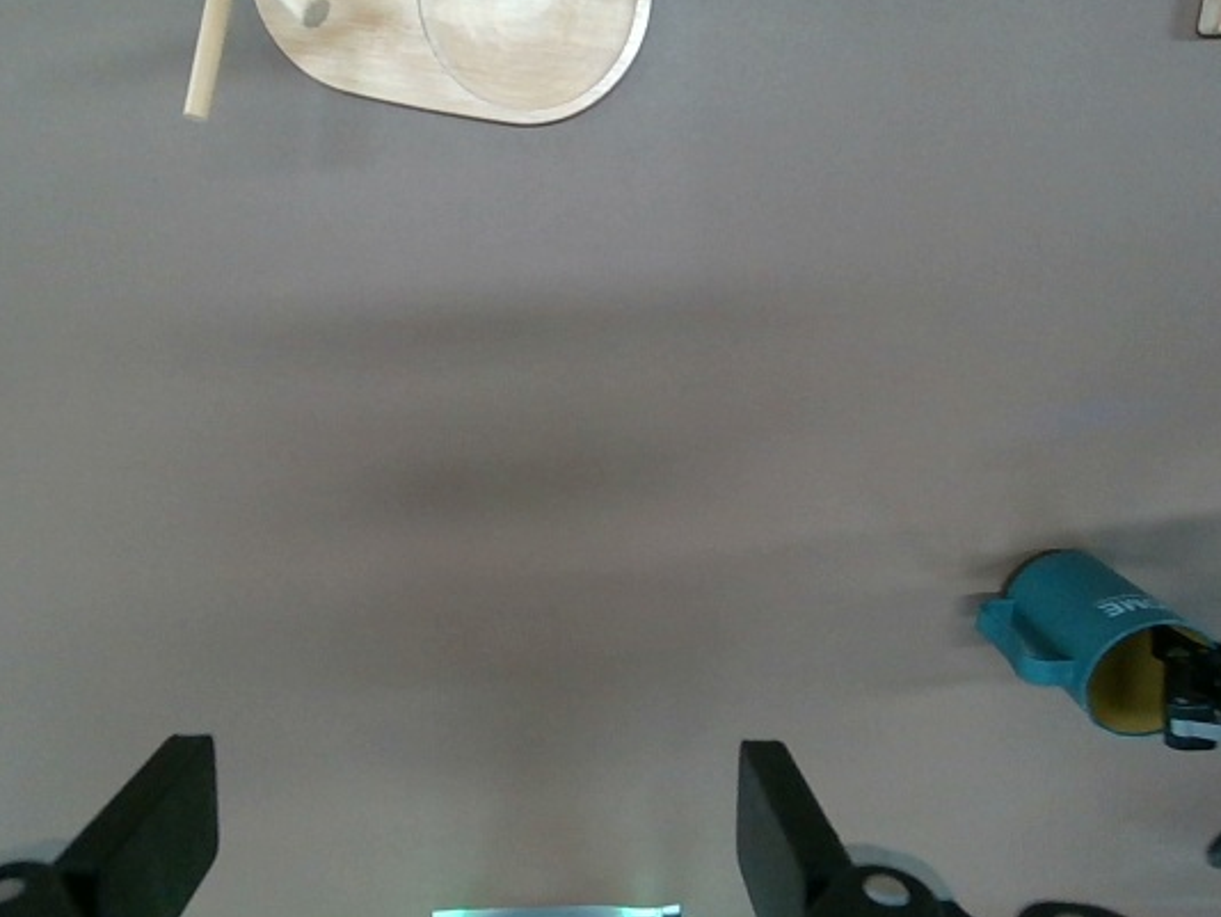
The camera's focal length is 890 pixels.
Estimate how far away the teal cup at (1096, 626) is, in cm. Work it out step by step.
True size ≈ 7.8 cm
Edge pixels: (1060, 688), (1124, 580)
Apparent size = √((1124 - 1060)² + (688 - 580)²) = 126 px
Depth = focal length × true size / apparent size = 890 × 7.8 / 126 = 55.1 cm
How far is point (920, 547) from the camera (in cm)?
59.2
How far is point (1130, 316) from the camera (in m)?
0.54
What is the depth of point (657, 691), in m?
0.62
